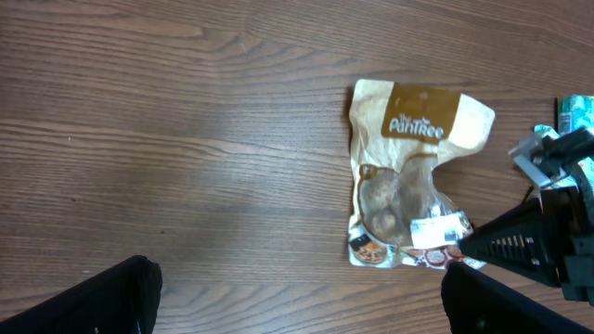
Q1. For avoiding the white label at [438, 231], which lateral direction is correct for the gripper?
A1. left

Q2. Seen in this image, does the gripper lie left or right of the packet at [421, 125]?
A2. left

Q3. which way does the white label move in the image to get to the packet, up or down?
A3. up

